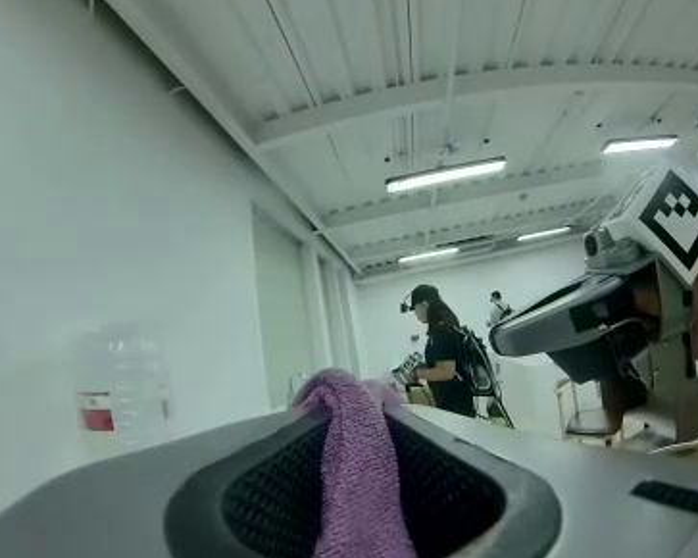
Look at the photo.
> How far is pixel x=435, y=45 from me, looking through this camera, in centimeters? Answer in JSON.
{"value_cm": 158.6}
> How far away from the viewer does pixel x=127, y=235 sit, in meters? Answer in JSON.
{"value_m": 1.107}
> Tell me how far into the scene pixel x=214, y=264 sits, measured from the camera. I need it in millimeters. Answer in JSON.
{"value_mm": 1760}
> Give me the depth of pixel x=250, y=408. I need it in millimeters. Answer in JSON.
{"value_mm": 1800}
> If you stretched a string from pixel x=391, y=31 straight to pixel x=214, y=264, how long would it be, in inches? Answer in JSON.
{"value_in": 74.3}
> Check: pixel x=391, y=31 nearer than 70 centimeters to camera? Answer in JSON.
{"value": false}
